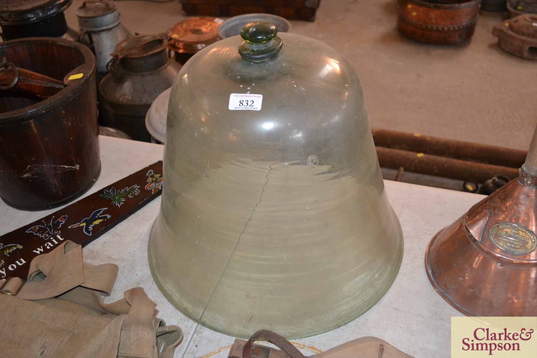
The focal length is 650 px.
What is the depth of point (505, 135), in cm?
198.4
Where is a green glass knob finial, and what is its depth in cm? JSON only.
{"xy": [259, 41], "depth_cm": 96.7}
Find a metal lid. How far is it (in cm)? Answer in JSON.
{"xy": [139, 54], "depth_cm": 175.9}
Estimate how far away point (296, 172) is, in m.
0.97
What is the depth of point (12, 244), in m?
1.24
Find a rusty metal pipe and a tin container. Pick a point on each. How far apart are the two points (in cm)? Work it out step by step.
Rusty metal pipe: pixel (450, 149), depth ~ 168.5 cm
Tin container: pixel (136, 83), depth ~ 175.7 cm
Gap across the image ~ 84.5 cm
Depth gap = 175.7 - 168.5 = 7.2 cm
Straight-line distance = sqrt(gap across the image**2 + depth gap**2) = sqrt(84.5**2 + 7.2**2) = 84.8 cm
